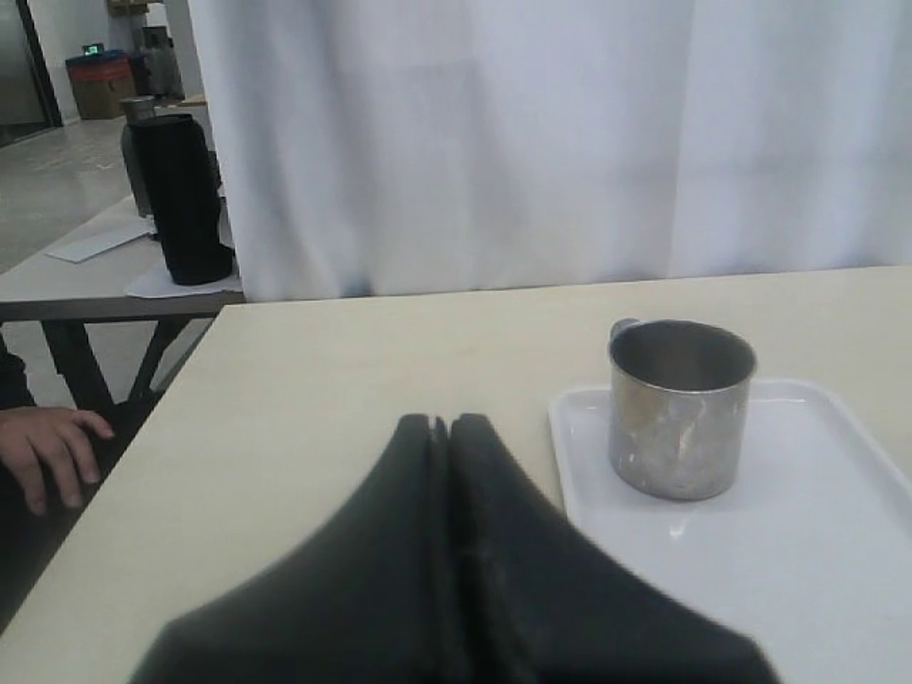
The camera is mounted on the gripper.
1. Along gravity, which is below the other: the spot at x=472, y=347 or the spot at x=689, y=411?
The spot at x=472, y=347 is lower.
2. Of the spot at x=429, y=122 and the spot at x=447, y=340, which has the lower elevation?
It's the spot at x=447, y=340.
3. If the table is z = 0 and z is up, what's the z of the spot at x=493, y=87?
Its height is 8.3 inches.
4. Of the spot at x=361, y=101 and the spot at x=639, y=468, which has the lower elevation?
The spot at x=639, y=468 is lower.
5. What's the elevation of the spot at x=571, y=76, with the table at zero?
It's 8.4 inches up.
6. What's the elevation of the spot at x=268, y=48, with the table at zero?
Its height is 10.3 inches.
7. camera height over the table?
The camera is at 11.5 inches.
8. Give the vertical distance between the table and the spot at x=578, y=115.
It's 7.1 inches up.
